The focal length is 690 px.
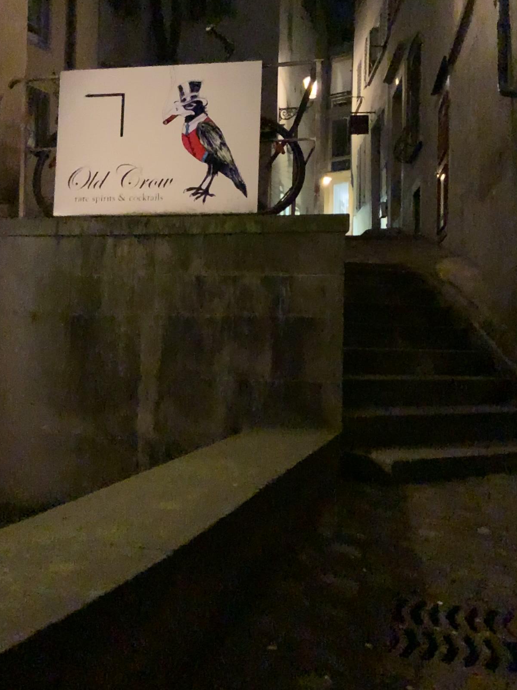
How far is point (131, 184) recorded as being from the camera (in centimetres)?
402

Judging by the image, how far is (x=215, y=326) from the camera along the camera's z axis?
3.89 m

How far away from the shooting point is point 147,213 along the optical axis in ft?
13.1

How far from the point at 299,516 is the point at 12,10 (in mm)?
3667

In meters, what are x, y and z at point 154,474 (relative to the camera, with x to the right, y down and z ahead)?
(-0.36, 0.45, 2.38)

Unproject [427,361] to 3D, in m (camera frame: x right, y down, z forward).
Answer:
(1.23, 0.12, 5.03)

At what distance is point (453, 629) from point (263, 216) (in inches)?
97.5

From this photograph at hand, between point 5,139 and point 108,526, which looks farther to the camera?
point 5,139

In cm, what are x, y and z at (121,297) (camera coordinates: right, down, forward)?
(-80, -28, 398)

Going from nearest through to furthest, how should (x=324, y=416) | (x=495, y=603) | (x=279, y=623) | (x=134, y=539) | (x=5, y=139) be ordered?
1. (x=134, y=539)
2. (x=279, y=623)
3. (x=495, y=603)
4. (x=324, y=416)
5. (x=5, y=139)

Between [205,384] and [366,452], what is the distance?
3.17 ft

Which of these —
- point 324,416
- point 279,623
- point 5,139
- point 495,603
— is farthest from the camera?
point 5,139

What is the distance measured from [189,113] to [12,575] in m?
3.22

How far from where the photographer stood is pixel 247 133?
3936 millimetres

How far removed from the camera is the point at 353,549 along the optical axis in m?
2.67

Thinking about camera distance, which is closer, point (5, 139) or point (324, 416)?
point (324, 416)

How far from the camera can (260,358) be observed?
3852 mm

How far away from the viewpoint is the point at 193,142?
3.98m

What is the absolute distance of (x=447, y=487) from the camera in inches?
136

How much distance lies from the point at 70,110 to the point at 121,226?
0.82m

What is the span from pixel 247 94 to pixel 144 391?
1822 mm

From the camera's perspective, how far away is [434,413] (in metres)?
4.48
